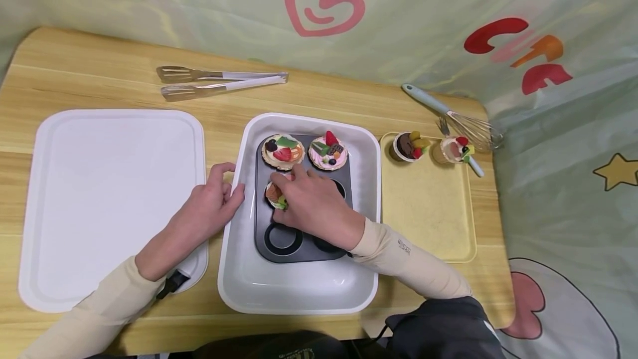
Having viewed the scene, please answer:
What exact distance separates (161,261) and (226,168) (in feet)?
0.51

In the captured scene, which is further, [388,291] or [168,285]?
[388,291]

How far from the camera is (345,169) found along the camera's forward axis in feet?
1.49

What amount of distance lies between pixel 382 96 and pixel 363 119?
3.40 inches

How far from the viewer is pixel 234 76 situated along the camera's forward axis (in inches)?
18.16

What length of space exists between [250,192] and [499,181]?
0.57 meters

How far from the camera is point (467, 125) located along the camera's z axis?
577 mm

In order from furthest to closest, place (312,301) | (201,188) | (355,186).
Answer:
(355,186) > (312,301) > (201,188)

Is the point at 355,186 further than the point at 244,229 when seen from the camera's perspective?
Yes

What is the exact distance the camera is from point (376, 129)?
541mm

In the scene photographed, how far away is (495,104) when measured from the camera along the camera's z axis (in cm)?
58.8

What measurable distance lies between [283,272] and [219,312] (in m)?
0.12

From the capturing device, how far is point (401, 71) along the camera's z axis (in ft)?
1.70

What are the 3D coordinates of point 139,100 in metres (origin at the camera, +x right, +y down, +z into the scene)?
(-0.320, -0.159, 0.426)

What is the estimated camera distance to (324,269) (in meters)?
0.43

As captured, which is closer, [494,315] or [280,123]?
[280,123]

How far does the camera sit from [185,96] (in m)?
0.45

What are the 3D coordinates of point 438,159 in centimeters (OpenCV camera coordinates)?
(28.6, -5.1, 54.2)

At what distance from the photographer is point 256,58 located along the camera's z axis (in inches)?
19.19

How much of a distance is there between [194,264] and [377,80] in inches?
22.23

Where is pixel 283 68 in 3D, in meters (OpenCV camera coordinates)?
(-0.069, -0.267, 0.509)

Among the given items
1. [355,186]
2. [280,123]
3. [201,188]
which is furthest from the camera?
[355,186]

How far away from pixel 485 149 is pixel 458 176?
11.3 centimetres
